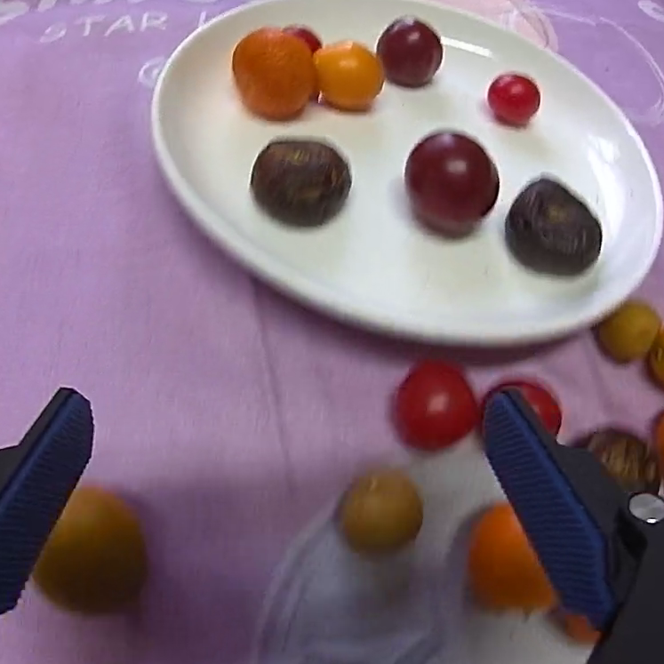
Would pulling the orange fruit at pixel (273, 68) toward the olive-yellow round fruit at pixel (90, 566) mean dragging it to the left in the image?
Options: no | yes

yes

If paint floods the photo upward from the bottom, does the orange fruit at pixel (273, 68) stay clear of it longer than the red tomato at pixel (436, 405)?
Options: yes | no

yes

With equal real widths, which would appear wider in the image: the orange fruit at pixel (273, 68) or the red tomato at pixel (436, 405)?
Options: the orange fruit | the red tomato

the red tomato

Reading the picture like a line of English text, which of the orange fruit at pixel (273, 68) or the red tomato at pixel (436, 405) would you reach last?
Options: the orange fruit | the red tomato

the red tomato

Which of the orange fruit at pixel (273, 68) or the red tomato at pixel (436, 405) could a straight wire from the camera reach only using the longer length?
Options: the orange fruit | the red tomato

the orange fruit

